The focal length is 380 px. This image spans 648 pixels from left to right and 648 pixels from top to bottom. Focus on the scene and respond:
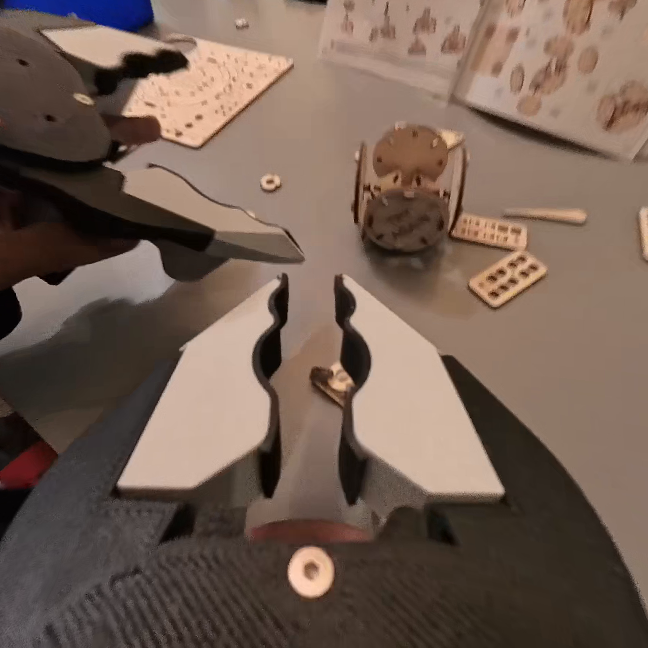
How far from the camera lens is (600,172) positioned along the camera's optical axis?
0.32 metres

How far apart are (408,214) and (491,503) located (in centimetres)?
19.7

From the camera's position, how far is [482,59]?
352mm

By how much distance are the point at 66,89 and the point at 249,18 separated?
1.550 ft

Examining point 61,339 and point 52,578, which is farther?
point 61,339

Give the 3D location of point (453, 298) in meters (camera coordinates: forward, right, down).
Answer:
(0.252, 0.086, -0.018)

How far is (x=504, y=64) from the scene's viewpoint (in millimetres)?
337

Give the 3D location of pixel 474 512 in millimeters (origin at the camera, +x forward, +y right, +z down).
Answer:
(63, 24, 30)

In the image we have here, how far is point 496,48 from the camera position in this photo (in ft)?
1.11

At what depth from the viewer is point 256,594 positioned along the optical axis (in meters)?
0.05

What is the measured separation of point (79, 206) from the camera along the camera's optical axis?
140 mm

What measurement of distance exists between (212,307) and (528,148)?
1.019 ft

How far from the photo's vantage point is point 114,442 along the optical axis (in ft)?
0.23

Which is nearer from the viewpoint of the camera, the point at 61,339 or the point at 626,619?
the point at 626,619

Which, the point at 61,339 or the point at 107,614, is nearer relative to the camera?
the point at 107,614

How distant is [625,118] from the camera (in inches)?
12.38

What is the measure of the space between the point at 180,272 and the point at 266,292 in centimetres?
11.2

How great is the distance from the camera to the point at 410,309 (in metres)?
0.25

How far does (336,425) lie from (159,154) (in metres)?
0.29

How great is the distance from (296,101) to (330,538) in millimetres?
392

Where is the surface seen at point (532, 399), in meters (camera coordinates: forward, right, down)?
(0.216, 0.116, 0.041)
